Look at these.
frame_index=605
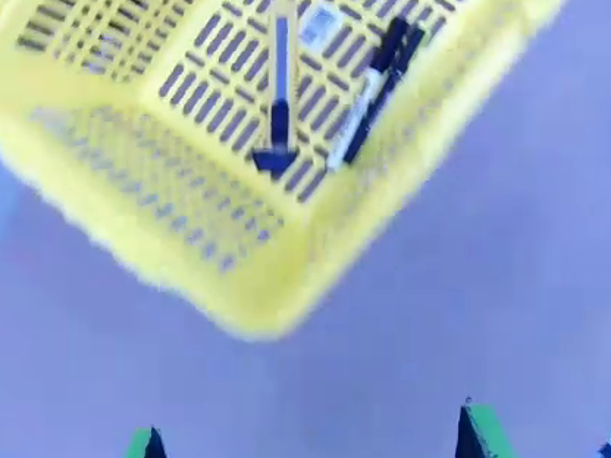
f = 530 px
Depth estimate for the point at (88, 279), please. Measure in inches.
approximately 18.8 in
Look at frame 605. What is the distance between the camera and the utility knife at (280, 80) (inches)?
approximately 16.6 in
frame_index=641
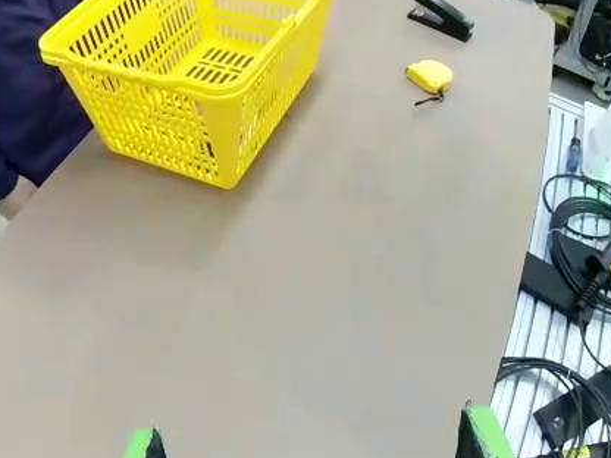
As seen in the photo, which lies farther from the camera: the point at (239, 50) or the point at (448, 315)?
the point at (239, 50)
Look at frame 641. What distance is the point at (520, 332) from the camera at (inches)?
approximately 27.8 in
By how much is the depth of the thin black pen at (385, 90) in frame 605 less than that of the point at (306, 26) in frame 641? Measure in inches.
6.8 in
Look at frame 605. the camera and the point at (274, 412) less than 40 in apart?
yes
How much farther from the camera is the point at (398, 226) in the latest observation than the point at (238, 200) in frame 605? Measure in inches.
8.8 in
